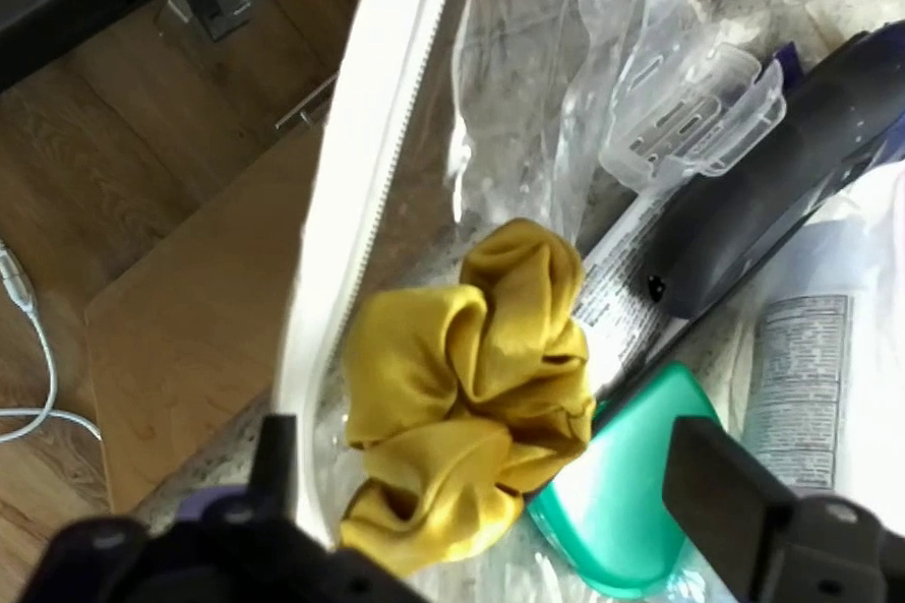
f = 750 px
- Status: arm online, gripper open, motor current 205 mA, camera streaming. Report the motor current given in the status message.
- 205 mA
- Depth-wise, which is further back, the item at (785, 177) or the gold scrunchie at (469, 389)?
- the item at (785, 177)
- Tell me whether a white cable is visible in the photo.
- Yes, a white cable is visible on the left side.
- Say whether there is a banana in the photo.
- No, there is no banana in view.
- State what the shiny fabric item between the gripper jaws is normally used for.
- Tying back hair
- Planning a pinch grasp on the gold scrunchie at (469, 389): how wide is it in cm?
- 6.5 cm
